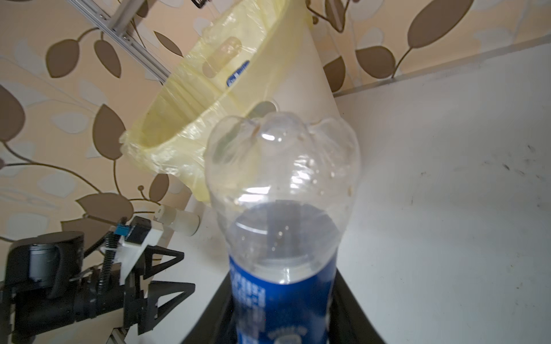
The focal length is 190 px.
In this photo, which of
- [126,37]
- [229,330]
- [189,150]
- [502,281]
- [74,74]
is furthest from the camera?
[126,37]

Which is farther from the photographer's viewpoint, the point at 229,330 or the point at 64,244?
the point at 64,244

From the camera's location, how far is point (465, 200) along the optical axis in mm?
273

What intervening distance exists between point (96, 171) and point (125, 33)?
0.40 metres

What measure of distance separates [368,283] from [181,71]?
1.526ft

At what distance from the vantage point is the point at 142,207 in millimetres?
660

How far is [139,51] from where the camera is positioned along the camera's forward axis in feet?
2.01

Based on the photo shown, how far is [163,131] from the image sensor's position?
31.3 centimetres

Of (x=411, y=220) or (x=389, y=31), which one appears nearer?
(x=411, y=220)

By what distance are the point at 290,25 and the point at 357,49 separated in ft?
1.09

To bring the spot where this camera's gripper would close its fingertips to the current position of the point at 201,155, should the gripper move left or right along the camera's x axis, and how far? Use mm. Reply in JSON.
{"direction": "left", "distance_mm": 76}

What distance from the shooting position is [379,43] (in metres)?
0.41

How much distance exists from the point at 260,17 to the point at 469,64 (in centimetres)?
39.0

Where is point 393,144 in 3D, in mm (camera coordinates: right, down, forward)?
(215, -43, 368)

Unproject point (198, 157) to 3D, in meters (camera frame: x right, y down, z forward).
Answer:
(-0.079, -0.010, 0.186)

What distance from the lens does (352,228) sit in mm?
338

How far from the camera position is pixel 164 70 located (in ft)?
2.18

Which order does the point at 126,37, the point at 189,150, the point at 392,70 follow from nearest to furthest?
the point at 189,150 → the point at 392,70 → the point at 126,37

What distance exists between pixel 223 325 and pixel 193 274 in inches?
21.02

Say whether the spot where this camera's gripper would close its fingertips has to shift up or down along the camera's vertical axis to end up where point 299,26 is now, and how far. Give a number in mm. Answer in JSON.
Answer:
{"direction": "up", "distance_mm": 180}

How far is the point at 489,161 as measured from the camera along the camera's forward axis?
0.28 metres

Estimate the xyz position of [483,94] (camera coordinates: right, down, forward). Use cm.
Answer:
(34.0, -11.5, 32.1)

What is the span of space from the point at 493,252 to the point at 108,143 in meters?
0.87

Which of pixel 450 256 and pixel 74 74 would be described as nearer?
pixel 450 256

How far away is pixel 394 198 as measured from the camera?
1.062 feet

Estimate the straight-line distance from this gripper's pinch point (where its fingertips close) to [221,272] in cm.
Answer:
42.6

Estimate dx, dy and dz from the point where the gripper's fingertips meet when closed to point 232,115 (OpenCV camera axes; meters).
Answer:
(-0.042, -0.094, 0.071)
